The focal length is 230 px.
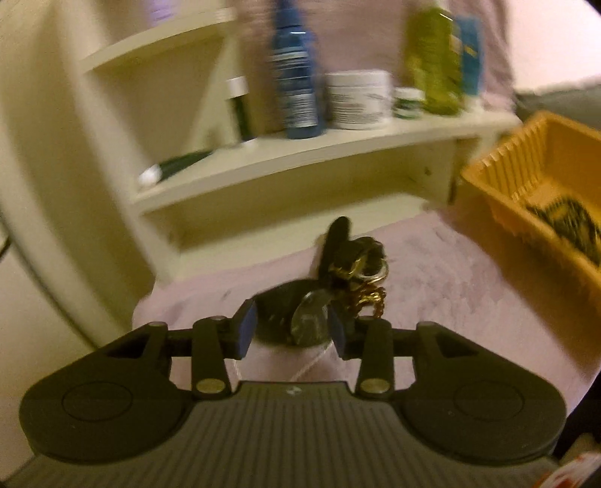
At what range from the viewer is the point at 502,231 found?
0.193 metres

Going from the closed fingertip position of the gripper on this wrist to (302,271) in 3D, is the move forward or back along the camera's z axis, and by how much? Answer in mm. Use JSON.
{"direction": "forward", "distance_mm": 83}

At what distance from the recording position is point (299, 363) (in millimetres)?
150

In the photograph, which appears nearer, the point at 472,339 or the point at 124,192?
the point at 472,339

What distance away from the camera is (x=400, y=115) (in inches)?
8.61

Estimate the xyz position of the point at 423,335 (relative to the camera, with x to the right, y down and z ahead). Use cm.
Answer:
(4.7, 3.5, 7.6)

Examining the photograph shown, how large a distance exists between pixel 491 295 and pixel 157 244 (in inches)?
11.57

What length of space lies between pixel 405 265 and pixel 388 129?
118 millimetres

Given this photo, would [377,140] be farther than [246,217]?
No

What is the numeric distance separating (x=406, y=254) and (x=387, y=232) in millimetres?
33

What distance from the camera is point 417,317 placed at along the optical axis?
154 millimetres

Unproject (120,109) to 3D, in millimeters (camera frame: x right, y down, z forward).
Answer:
(-153, -114, 163)

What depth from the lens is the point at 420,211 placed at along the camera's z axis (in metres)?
0.251

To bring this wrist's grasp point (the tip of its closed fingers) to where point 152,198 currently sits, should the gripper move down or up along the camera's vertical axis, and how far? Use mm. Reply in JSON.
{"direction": "up", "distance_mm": 67}

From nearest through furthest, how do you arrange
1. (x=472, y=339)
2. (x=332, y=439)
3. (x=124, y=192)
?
(x=332, y=439), (x=472, y=339), (x=124, y=192)

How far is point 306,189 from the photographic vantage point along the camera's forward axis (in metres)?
0.285

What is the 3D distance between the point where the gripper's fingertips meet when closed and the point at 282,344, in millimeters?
52

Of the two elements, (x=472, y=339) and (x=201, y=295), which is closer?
(x=472, y=339)

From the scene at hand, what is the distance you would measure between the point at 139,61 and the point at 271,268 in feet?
0.784

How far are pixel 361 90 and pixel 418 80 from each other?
4.27 inches

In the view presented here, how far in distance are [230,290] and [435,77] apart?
0.306 meters

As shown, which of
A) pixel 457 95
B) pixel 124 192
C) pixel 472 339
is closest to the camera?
pixel 472 339

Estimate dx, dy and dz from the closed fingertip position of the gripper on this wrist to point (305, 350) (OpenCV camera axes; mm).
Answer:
(9, 42, 27)

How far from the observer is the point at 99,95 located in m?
0.127

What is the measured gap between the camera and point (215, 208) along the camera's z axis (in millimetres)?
279

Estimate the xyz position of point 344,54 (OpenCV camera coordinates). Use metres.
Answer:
(0.051, -0.182, 0.198)

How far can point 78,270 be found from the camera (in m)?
0.239
